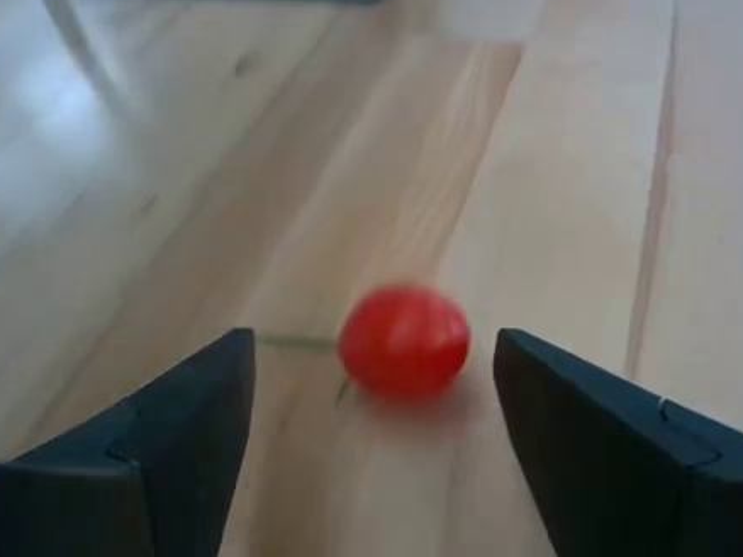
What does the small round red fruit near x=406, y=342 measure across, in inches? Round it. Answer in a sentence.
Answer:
The small round red fruit near x=406, y=342 is approximately 1 inch in width.
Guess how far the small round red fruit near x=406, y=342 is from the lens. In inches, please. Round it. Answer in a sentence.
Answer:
The small round red fruit near x=406, y=342 has a depth from the camera of 4 inches.
